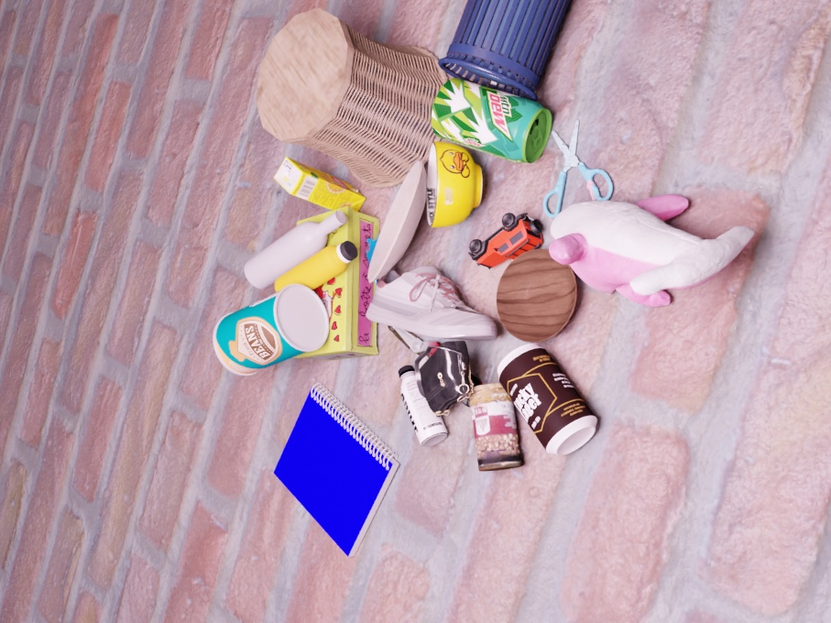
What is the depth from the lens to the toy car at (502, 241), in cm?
110.4
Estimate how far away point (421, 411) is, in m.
1.147
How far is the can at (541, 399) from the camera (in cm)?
102.1
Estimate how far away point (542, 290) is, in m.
1.053
